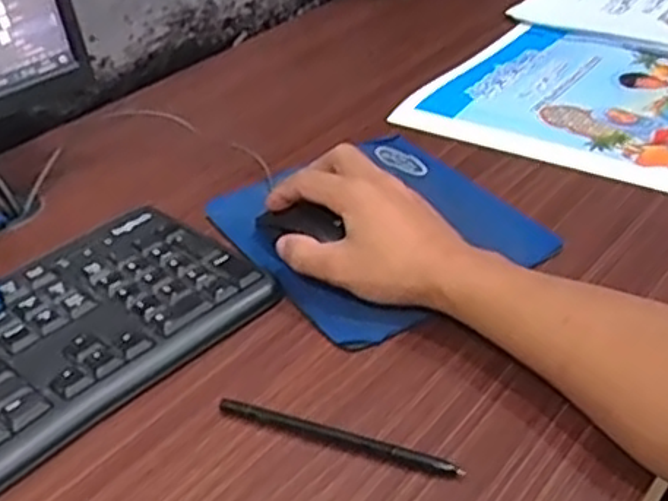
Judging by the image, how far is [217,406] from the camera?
1.555 ft

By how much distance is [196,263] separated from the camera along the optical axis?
1.829 ft

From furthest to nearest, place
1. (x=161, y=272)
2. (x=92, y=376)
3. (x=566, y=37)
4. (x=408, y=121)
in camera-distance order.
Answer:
(x=566, y=37)
(x=408, y=121)
(x=161, y=272)
(x=92, y=376)

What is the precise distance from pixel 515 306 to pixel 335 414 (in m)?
0.12

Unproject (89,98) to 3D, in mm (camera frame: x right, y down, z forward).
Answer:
(-230, -144, 845)

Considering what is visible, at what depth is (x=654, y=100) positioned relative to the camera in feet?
2.41

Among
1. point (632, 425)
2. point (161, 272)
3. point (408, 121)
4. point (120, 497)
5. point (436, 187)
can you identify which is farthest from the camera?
point (408, 121)

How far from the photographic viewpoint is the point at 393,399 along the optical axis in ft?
1.54

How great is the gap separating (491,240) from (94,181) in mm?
317

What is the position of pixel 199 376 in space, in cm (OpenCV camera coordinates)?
(-7.7, 7.3, 50.1)

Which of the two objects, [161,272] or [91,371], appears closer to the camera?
[91,371]

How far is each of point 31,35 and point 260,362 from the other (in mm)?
312

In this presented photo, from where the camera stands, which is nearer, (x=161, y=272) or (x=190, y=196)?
(x=161, y=272)

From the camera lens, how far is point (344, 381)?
1.590 feet

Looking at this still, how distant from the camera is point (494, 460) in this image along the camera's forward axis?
0.42 m

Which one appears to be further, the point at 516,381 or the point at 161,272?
the point at 161,272

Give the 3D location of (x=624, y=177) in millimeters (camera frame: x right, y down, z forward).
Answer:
(223, -56, 633)

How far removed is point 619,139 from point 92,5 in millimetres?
497

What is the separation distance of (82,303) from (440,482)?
0.832 feet

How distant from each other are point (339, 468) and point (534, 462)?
0.10 meters

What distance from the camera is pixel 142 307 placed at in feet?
1.73

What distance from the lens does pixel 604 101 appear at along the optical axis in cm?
73.1

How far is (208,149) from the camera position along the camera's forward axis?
69.9 cm
